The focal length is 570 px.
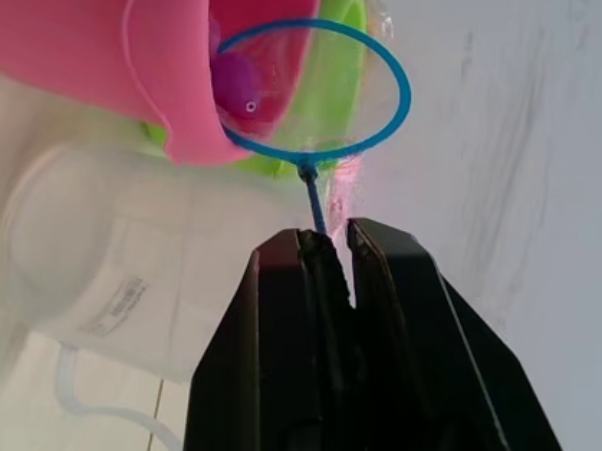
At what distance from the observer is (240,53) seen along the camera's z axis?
189mm

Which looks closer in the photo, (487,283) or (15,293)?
(15,293)

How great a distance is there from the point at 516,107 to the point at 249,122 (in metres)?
0.589

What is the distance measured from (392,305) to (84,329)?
0.611 feet

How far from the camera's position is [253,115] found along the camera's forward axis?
185 millimetres

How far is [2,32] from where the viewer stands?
0.147m

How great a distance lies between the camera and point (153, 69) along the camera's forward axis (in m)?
0.126

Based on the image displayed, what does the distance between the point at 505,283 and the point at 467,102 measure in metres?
0.229

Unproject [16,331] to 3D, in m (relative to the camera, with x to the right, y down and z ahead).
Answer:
(-0.117, 0.044, 0.225)

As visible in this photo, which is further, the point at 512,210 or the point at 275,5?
the point at 512,210

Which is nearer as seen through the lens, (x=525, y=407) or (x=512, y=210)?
(x=525, y=407)

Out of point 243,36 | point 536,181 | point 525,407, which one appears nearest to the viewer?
point 525,407

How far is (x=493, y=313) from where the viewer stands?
70.8 cm

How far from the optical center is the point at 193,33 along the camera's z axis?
0.119 m

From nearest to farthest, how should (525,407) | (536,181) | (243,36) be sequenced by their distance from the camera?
(525,407), (243,36), (536,181)

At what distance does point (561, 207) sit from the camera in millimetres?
681

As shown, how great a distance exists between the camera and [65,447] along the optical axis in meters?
0.281

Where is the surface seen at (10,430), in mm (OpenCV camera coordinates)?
(-125, 88, 233)

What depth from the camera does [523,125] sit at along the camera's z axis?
0.691 metres

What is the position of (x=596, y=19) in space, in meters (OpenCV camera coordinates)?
(0.341, -0.238, 0.656)

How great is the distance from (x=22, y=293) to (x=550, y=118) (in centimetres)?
63.8

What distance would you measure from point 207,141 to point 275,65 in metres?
0.056

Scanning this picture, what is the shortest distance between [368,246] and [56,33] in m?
0.104
